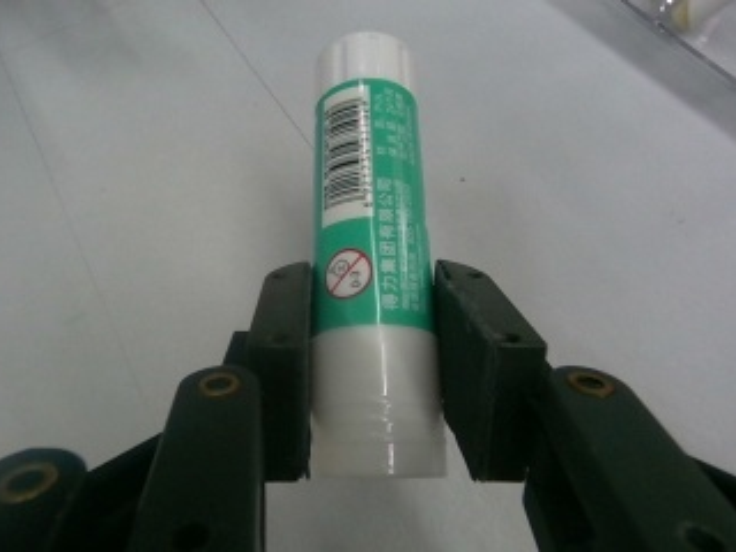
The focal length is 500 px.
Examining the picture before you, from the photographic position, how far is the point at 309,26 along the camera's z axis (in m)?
0.215

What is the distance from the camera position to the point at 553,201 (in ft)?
0.584

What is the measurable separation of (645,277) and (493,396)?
121 mm

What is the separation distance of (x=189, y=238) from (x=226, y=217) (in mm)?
15

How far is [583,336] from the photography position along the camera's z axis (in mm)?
157

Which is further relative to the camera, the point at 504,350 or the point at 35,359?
the point at 35,359

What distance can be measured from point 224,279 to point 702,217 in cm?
16.1

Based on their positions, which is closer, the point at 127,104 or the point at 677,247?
the point at 677,247

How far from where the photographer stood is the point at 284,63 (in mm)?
206

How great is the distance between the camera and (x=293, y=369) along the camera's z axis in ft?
0.225

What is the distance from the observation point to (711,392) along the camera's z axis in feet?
0.495

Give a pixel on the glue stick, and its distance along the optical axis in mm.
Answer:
[371,231], 85 mm

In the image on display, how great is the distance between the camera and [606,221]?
175 mm

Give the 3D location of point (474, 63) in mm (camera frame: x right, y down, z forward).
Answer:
(43, -86, 205)

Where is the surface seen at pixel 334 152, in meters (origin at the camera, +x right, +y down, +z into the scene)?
(-0.007, -0.023, 0.094)

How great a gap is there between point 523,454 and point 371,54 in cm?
7.8

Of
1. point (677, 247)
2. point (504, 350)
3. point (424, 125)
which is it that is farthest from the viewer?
point (424, 125)

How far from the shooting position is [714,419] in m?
0.148
